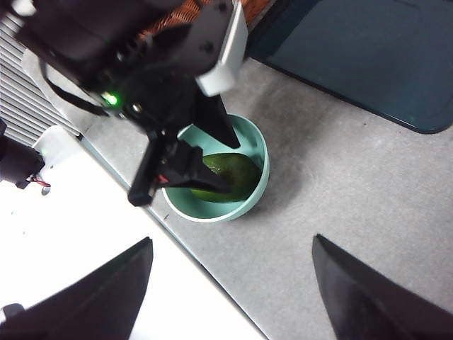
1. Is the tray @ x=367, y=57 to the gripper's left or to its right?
Confirmed: right.
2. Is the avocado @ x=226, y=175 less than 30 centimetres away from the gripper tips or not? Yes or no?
Yes
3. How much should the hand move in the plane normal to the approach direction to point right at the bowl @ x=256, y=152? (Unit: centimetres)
To line the gripper up with the bowl @ x=256, y=152 in its own frame, it should move 2.7 centimetres to the right and 3.8 centimetres down.
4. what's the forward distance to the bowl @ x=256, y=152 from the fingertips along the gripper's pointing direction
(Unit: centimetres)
Approximately 22.9 centimetres.
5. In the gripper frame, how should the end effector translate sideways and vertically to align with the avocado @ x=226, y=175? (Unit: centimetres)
It's 0.6 centimetres to the left and 4.9 centimetres down.
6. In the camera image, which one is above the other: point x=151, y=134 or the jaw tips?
Point x=151, y=134 appears above the jaw tips in the camera image.
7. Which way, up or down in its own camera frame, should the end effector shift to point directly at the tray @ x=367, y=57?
Up from the camera's view.
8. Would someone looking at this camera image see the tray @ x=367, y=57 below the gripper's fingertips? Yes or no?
No.
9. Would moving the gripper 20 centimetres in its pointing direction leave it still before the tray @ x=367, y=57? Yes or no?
Yes
